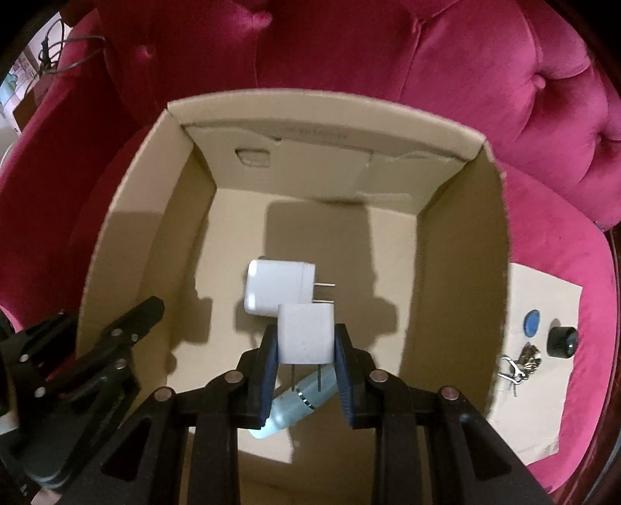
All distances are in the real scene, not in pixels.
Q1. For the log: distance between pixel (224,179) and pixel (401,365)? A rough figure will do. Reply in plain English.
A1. Around 9 in.

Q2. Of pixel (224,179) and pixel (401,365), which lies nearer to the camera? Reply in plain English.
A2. The closer one is pixel (401,365).

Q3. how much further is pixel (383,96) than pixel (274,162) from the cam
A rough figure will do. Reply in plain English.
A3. The gap is 2 in.

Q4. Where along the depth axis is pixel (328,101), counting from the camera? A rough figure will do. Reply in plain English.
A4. About 4 in.

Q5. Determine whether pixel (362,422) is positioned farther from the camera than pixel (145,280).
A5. No

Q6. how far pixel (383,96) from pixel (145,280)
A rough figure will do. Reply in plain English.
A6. Estimated: 12 in.

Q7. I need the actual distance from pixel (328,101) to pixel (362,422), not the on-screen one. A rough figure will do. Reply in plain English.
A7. Estimated: 6 in.

